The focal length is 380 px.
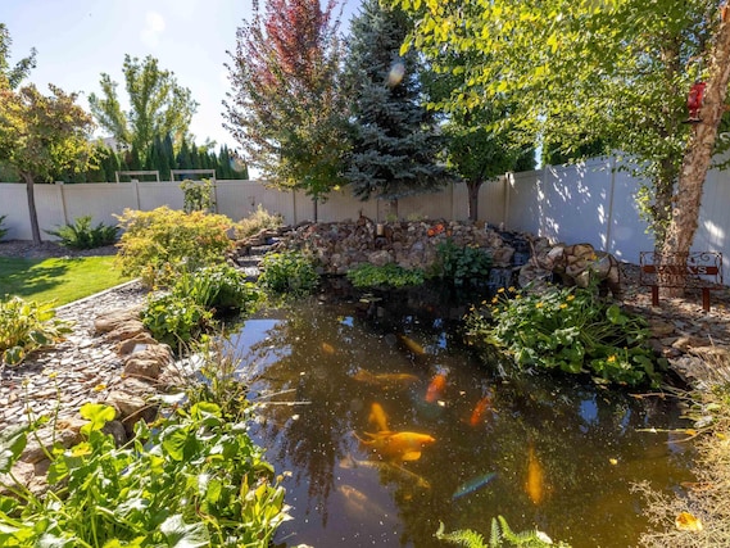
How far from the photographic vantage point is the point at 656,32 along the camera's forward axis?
399 centimetres

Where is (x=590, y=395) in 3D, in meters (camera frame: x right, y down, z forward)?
(1.83, 0.99, 3.09)

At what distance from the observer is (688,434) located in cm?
251

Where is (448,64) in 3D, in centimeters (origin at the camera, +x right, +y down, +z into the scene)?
(188, -472, 854)

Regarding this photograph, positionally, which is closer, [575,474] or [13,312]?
[575,474]

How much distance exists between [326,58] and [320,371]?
8.03 meters

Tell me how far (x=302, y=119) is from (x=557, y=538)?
27.9 feet

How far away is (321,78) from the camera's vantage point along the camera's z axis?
28.1ft

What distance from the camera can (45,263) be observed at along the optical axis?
7.78m

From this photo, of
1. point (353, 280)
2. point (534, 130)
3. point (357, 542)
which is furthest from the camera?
point (353, 280)

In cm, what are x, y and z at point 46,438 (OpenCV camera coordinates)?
(-169, 87, 196)

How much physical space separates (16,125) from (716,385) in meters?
12.4

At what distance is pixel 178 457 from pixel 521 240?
28.3 ft

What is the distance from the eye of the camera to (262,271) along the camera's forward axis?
722 centimetres

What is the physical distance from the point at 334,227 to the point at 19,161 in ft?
25.0

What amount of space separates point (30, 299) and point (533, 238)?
358 inches

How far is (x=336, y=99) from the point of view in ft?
28.5

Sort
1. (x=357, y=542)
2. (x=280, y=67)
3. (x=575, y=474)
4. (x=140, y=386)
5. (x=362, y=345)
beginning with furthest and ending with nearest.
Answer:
(x=280, y=67)
(x=362, y=345)
(x=140, y=386)
(x=575, y=474)
(x=357, y=542)

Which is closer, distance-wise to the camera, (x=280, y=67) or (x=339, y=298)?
(x=339, y=298)

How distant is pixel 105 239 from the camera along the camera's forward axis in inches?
383

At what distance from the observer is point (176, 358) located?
3.69 meters

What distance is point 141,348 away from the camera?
3269 mm
